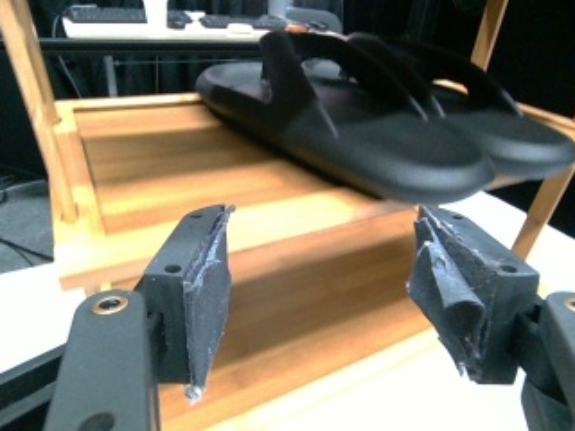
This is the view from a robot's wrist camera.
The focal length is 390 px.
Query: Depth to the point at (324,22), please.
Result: Around 169.9 centimetres.
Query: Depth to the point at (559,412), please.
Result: Around 6.2 centimetres.
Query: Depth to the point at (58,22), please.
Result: Around 135.6 centimetres.
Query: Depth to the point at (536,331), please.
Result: Around 6.9 centimetres.
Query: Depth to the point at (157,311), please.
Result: Around 7.3 centimetres.
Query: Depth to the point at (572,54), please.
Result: Around 106.2 centimetres.
